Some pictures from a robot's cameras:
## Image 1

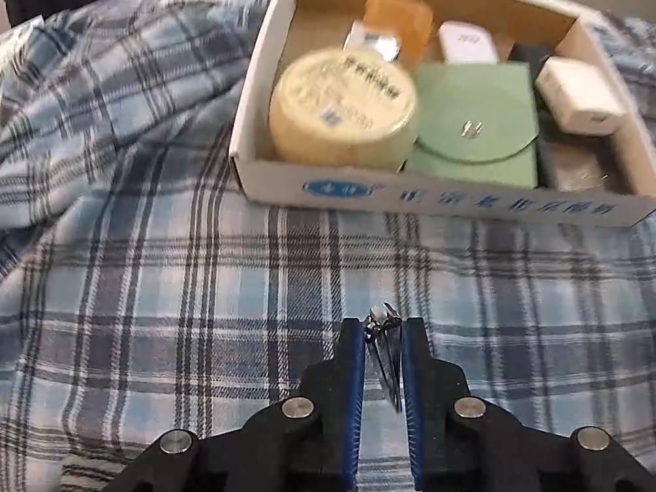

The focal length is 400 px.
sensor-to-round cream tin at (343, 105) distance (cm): 17.4
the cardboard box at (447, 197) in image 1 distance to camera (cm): 18.8
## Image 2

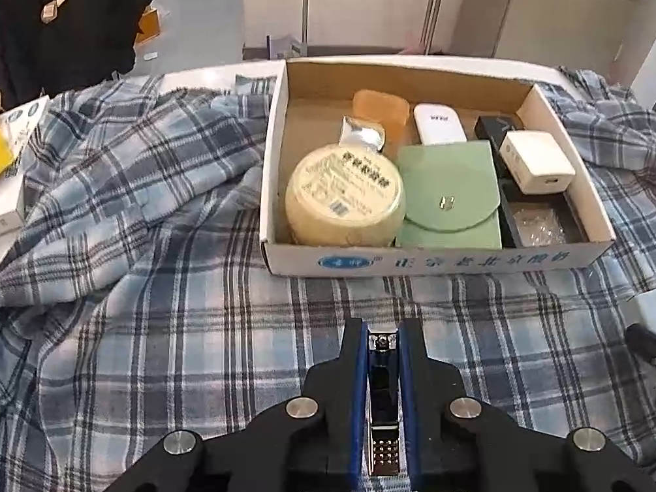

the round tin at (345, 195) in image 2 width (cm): 6.9
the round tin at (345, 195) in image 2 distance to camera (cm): 22.8
